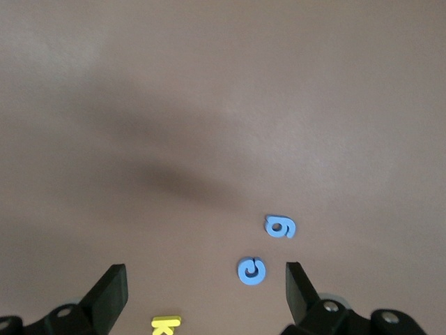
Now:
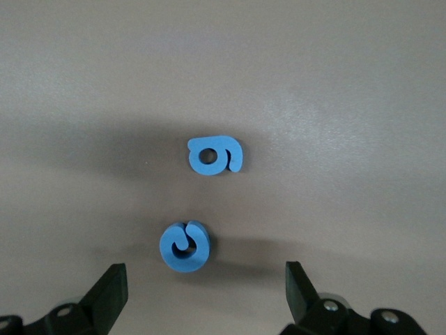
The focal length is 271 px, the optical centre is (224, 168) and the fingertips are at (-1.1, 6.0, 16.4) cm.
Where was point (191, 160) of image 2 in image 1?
[267, 227]
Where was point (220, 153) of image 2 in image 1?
[283, 227]
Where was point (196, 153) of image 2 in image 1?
[271, 224]
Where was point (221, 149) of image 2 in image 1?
[285, 225]
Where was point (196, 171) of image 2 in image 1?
[268, 233]
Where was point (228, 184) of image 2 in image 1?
[283, 243]
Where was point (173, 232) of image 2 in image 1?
[248, 263]
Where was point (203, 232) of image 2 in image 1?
[265, 266]
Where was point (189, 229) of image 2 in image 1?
[257, 262]
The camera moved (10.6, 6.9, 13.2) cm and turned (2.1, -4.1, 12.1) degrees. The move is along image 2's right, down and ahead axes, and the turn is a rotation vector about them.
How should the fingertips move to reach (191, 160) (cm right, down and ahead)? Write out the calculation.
Match in image 1: (267, 227)
Lens distortion: small
Without the rotation = (267, 227) rotated by (-2.1, 4.1, -12.1) degrees = (300, 226)
Shift in x = 300 − 191 = 109 px
Pixels from centre = 300 − 224 = 76 px
Depth = (focal length × move right − pixels from centre × move ahead) ÷ shift = (271 × 10.6 − 76 × 13.2) ÷ 109 = (2872.6 − 1003.2) ÷ 109 = 1869.4 ÷ 109 = 17.2 cm
Right of the camera = (x − centre x) × depth ÷ focal length = (191 − 224) × 17.2 ÷ 271 = -2.1 cm
Down from the camera = (y − centre y) × depth ÷ focal length = (160 − 168) × 17.2 ÷ 271 = -0.5 cm
From the fingertips = (right, down, depth) − fingertips = (-2.1, -0.5, 17.2) − (-1.1, 6.0, 16.4) = (-1.0, -6.5, 0.8) cm
Between the fingers? no
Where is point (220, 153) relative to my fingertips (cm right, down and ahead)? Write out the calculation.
Match in image 1: (283, 227)
Lens distortion: small
Without the rotation = (283, 227) rotated by (-2.1, 4.1, -12.1) degrees = (317, 223)
Shift in x = 317 − 220 = 97 px
Pixels from centre = 317 − 224 = 93 px
Depth = (focal length × move right − pixels from centre × move ahead) ÷ shift = (271 × 10.6 − 93 × 13.2) ÷ 97 = (2872.6 − 1227.6) ÷ 97 = 1645 ÷ 97 = 17.0 cm
Right of the camera = (x − centre x) × depth ÷ focal length = (220 − 224) × 17.0 ÷ 271 = -0.3 cm
Down from the camera = (y − centre y) × depth ÷ focal length = (153 − 168) × 17.0 ÷ 271 = -0.9 cm
From the fingertips = (right, down, depth) − fingertips = (-0.3, -0.9, 17.0) − (-1.1, 6.0, 16.4) = (0.8, -6.9, 0.6) cm
Between the fingers? no
